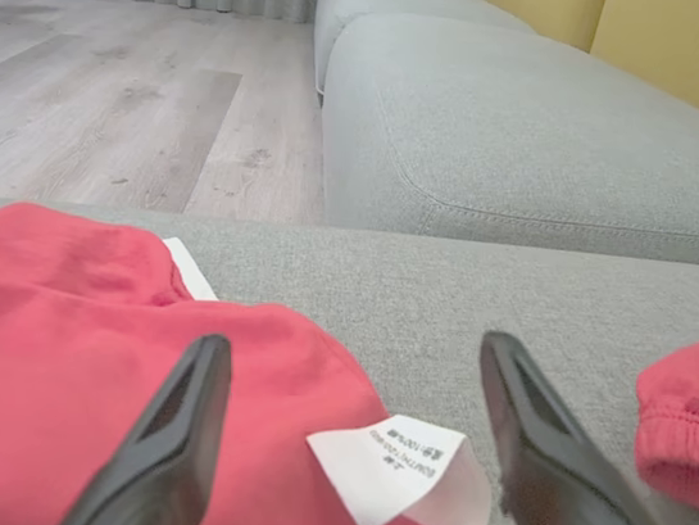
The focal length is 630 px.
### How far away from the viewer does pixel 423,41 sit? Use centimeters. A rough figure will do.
109 cm

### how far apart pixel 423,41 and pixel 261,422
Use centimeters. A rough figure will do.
105 cm

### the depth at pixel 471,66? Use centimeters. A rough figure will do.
90 cm

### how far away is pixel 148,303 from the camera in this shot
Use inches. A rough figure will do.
8 in

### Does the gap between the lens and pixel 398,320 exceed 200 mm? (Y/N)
Y

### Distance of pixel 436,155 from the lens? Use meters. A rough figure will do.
0.60 m

